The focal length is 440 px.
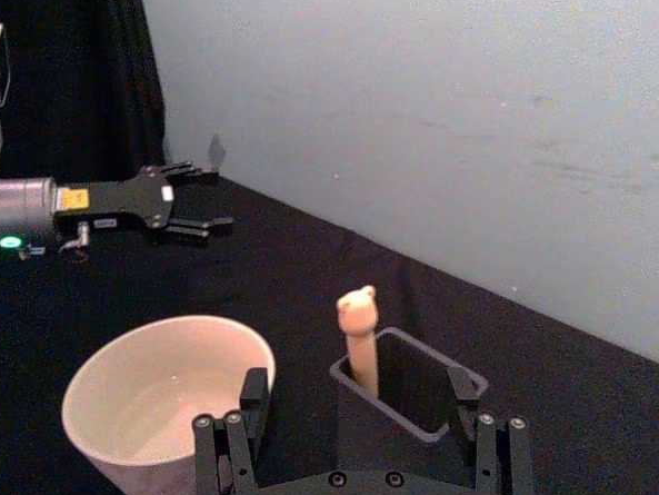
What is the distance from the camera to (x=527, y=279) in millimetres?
483

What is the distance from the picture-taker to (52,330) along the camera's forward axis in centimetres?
44.6

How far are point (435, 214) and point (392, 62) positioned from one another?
189 mm

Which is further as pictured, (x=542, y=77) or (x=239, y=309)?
(x=239, y=309)

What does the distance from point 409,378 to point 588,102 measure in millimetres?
308

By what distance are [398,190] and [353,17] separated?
222 mm

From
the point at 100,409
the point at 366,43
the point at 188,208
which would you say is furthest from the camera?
the point at 188,208

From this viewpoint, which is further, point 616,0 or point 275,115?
point 275,115

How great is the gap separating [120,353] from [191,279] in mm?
220

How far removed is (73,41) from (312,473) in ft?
3.045

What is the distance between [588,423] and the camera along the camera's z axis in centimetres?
34.0

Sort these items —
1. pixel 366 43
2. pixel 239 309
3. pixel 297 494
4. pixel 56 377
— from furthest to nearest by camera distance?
pixel 366 43 > pixel 239 309 > pixel 56 377 > pixel 297 494

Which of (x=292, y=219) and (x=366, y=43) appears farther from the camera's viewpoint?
(x=292, y=219)

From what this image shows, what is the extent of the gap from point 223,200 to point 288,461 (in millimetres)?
528

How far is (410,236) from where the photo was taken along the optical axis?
584 mm

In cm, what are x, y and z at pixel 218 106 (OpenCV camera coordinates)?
(-20.7, -26.4, 81.5)

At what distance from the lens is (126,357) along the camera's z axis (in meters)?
0.327

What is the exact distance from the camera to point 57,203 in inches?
14.90

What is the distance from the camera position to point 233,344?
340 millimetres

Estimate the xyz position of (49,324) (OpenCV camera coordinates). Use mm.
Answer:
(-291, 80, 456)

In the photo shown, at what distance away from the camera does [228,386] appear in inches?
13.72

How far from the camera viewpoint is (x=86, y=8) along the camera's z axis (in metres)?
0.855

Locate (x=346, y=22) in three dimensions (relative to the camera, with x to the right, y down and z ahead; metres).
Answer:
(0.021, -0.283, 0.546)
